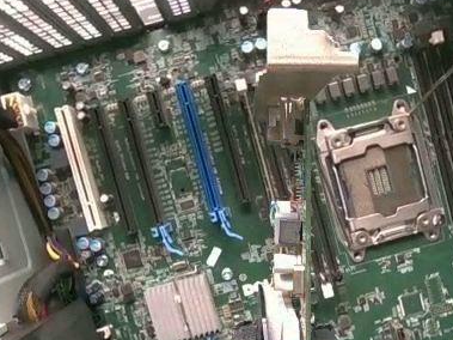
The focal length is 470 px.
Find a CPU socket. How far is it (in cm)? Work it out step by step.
Location: (381, 192)
Opposite edges: (362, 123), (394, 239)
Size in pixels = √((394 − 362)² + (239 − 123)²) = 120 px
Physical size ≈ 8.4 cm
Depth = focal length × physical size / size in pixels = 470 × 8.4 / 120 = 32.9 cm
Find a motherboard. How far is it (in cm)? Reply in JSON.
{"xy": [164, 176], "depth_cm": 32.9}
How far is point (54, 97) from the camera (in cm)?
32.4
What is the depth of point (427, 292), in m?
0.34
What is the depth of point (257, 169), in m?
0.33
